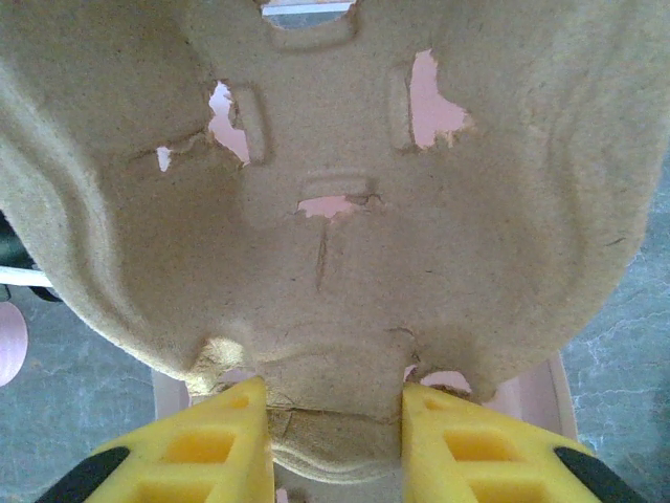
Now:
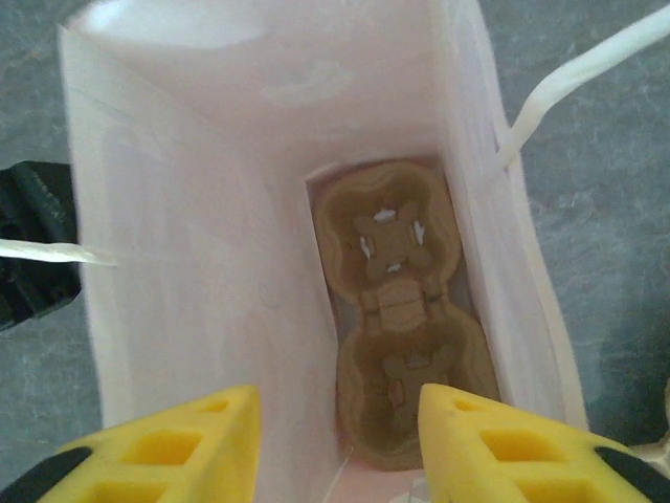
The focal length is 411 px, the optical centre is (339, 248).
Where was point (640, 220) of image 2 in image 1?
out of view
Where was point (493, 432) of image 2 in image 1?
on the gripper
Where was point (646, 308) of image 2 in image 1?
out of view
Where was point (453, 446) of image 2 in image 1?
on the gripper
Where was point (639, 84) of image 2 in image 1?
out of view
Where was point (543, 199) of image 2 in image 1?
hidden
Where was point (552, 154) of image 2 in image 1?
hidden
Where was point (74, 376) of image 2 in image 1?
[126, 410]
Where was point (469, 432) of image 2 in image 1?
on the gripper
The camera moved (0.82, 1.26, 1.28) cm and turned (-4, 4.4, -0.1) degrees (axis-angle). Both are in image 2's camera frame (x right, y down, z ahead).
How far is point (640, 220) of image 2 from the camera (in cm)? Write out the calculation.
In image 1: out of view, so can't triangulate
Depth by eye ≈ 31.5 cm
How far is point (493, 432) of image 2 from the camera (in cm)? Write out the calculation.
In image 1: it moves with the camera, so can't triangulate
Depth by eye ≈ 7.0 cm
